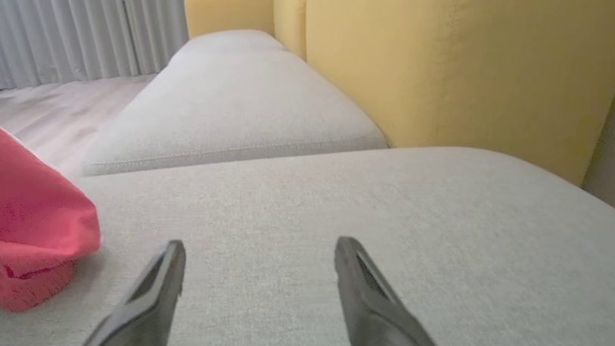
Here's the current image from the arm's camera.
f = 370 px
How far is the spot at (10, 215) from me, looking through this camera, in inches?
approx. 9.0 in

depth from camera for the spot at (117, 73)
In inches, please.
approx. 137.8 in

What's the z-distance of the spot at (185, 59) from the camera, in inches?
approx. 56.9 in

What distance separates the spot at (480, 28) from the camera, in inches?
approx. 22.0 in

